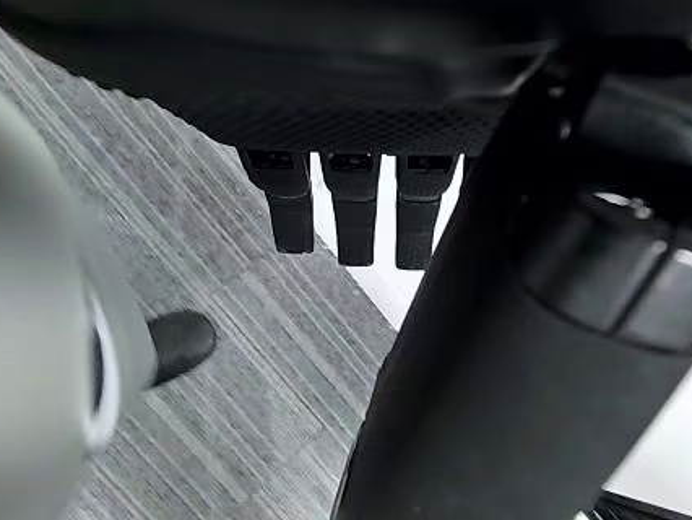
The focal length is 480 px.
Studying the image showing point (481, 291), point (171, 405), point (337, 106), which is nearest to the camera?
point (481, 291)

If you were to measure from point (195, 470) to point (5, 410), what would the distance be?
42.6 centimetres

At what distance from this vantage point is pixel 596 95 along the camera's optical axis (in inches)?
1.62

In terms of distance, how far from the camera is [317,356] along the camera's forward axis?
601mm

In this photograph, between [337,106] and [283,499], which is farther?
[283,499]

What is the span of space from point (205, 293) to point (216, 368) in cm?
9.0

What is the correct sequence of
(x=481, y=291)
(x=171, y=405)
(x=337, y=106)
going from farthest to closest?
(x=171, y=405)
(x=337, y=106)
(x=481, y=291)

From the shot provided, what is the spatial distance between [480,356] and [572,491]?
22mm

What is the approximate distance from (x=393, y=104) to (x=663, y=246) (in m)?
0.04

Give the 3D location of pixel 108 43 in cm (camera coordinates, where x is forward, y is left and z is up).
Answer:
(5.5, 2.5, 2.3)

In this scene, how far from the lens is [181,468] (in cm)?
54.2

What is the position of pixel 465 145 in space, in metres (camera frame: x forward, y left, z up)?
(0.083, -0.021, 0.020)

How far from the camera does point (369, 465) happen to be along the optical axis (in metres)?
0.06

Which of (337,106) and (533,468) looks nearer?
(533,468)

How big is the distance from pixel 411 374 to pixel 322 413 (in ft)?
1.86

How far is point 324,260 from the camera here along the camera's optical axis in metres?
0.63

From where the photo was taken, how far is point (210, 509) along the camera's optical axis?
53.9 centimetres

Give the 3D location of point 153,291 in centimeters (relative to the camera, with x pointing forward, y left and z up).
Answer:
(58.0, 22.0, -3.8)

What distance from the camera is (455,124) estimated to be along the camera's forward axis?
0.248ft

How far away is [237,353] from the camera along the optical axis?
582 mm

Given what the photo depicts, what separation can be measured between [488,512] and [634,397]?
2.1 centimetres

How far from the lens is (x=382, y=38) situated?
47mm

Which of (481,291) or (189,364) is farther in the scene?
(189,364)
